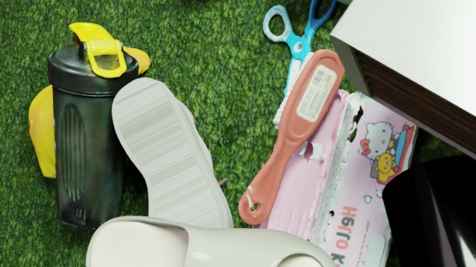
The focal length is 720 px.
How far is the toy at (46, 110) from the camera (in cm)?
89.3
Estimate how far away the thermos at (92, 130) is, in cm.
79.2
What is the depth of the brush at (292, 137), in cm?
64.7
